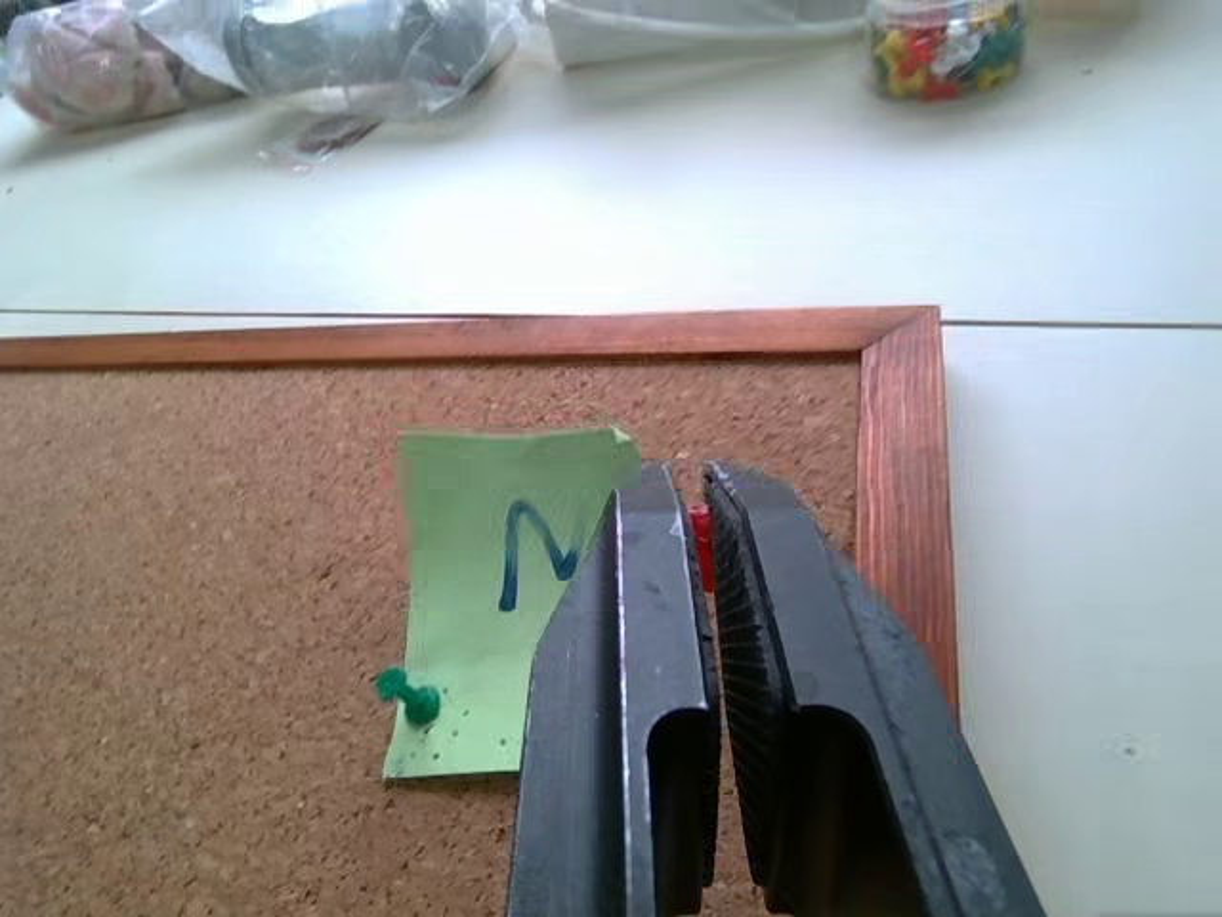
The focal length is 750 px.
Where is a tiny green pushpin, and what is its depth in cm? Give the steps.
Position in the image: (422, 702)
Endpoints: (382, 673), (435, 716)
Apparent size = √((435 − 382)² + (716 − 673)²) = 68 px
True size ≈ 1.3 cm
Distance = focal length × true size ÷ apparent size = 750 × 1.3 ÷ 68 = 14.3 cm
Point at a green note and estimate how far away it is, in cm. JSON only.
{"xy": [503, 511], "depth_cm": 15.8}
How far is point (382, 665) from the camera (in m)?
0.155
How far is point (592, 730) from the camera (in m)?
0.060
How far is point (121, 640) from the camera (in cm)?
17.6
